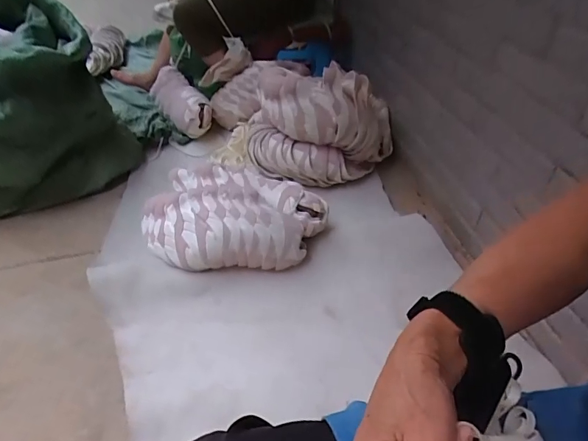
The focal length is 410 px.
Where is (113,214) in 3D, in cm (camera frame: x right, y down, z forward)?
(-54.4, -1.7, 124.2)

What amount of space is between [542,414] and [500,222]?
62.0 centimetres

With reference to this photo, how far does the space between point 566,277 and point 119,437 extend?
2.491 ft

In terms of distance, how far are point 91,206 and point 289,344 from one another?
0.783 metres

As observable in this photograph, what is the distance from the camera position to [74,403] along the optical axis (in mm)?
782

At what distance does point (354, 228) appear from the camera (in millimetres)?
1110

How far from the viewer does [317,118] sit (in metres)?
1.152

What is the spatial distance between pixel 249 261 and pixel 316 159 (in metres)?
0.373

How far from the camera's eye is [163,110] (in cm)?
155.3

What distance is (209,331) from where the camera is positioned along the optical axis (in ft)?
2.832

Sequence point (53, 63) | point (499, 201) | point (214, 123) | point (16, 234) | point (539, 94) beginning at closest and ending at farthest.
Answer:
point (539, 94) < point (499, 201) < point (53, 63) < point (16, 234) < point (214, 123)

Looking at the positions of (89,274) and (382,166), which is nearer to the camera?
(89,274)

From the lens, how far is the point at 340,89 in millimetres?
1160

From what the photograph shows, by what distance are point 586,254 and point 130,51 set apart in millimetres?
2647

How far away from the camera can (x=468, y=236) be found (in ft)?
3.500

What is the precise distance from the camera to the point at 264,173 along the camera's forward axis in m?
1.302

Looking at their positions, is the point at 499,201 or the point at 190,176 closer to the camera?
the point at 499,201

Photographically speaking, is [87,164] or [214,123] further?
[214,123]

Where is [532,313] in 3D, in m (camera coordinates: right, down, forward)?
(0.175, 0.068, 0.303)

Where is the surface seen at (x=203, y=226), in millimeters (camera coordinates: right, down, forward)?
(-206, 14, 934)

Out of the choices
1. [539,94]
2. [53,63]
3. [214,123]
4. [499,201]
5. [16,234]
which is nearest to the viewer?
[539,94]

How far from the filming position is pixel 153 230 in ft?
3.300

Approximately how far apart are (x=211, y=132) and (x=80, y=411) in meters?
1.030
